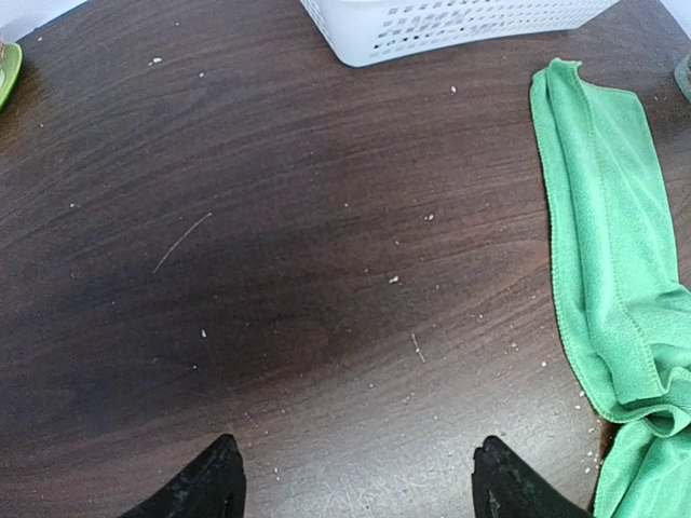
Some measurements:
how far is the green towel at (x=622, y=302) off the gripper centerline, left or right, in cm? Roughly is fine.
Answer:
Right: 19 centimeters
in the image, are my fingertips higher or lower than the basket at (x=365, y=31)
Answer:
Lower
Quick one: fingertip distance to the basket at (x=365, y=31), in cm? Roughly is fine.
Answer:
Approximately 23 centimeters
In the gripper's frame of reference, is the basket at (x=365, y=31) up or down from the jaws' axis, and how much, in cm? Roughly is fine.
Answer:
Up: 14 centimeters
